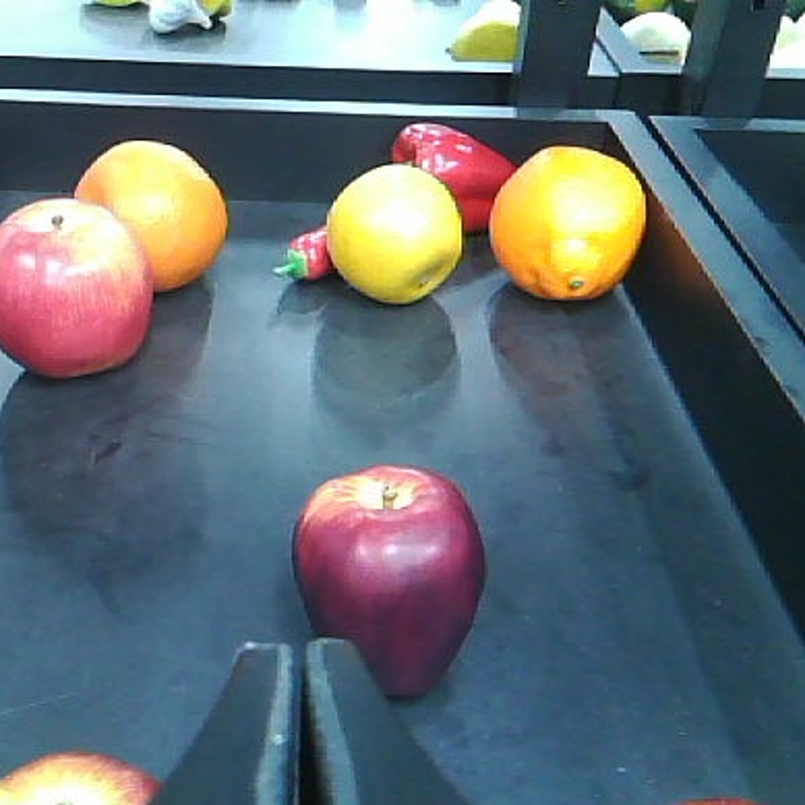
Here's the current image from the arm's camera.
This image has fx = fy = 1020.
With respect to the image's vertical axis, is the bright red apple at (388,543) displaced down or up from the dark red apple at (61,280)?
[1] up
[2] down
2
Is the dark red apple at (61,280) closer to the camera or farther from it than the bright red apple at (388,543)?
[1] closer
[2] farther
2
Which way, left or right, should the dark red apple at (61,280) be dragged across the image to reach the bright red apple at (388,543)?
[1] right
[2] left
1
